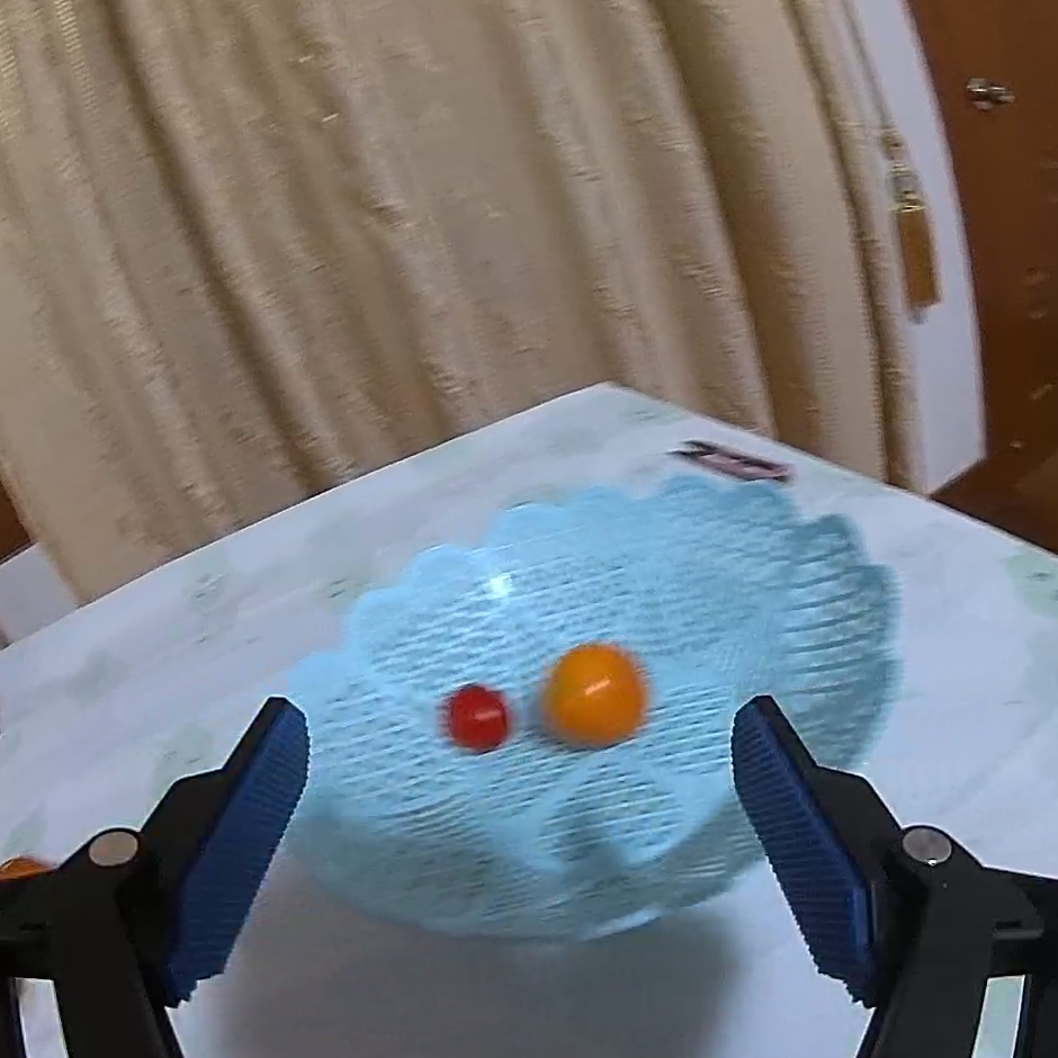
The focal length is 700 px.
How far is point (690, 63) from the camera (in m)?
0.734
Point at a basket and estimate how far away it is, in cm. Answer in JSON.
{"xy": [746, 580], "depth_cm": 26.3}
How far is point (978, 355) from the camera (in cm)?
121.3
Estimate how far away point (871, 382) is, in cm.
89.3
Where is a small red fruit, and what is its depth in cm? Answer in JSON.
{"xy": [478, 716], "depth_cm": 25.9}
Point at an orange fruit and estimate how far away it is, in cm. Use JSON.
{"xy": [593, 696], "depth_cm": 24.0}
